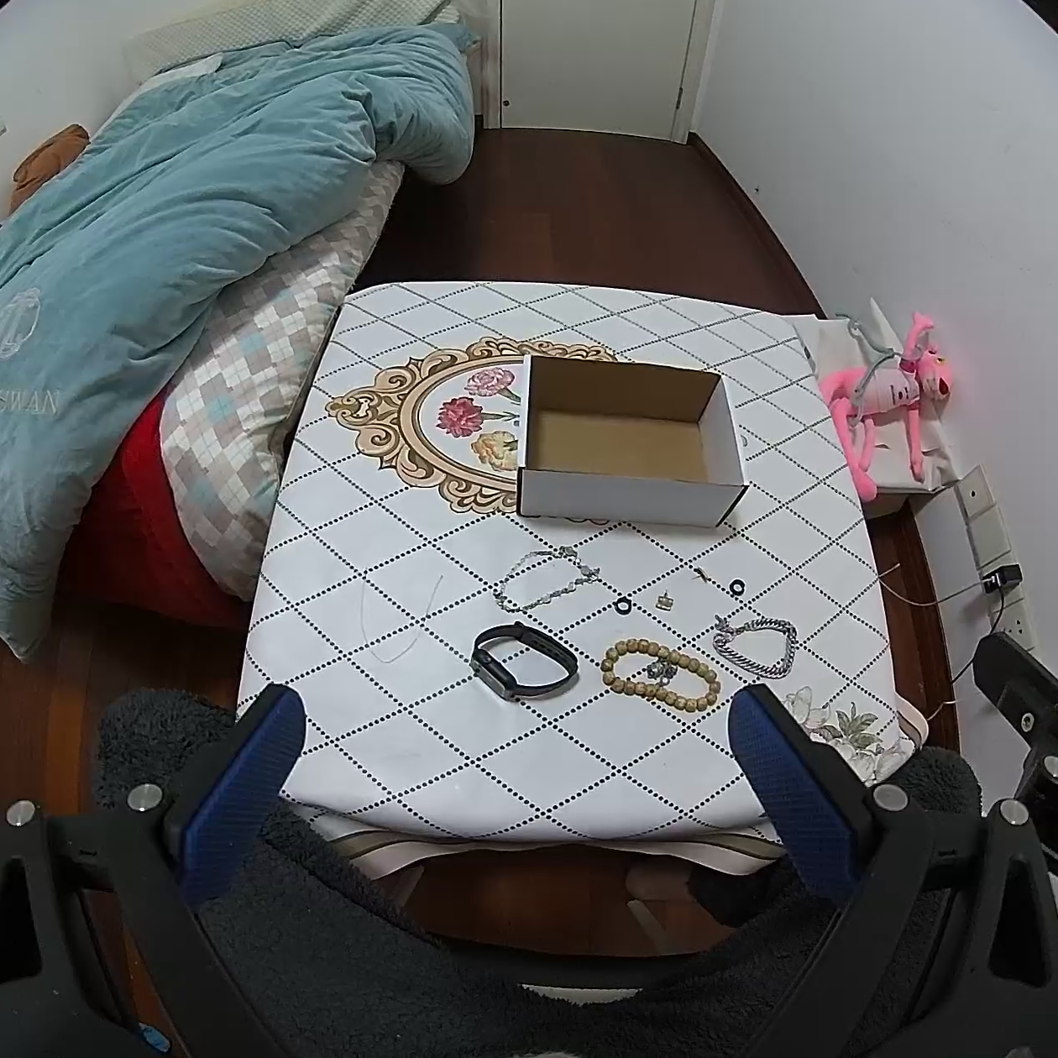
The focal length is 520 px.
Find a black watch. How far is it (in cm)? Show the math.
Position in the image: (488, 669)
Edge pixels: (471, 666), (574, 654)
Size in the image = √((574 - 471)² + (666 - 654)²) = 104 px
Real size ≈ 7.7 cm
Depth = focal length × real size / size in the image = 520 × 7.7 / 104 = 38.5 cm
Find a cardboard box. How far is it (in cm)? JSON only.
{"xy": [614, 437], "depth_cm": 47.0}
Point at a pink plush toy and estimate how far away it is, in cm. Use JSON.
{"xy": [856, 396], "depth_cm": 79.8}
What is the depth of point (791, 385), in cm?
51.6
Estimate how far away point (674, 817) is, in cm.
33.0
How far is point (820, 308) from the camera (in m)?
1.150
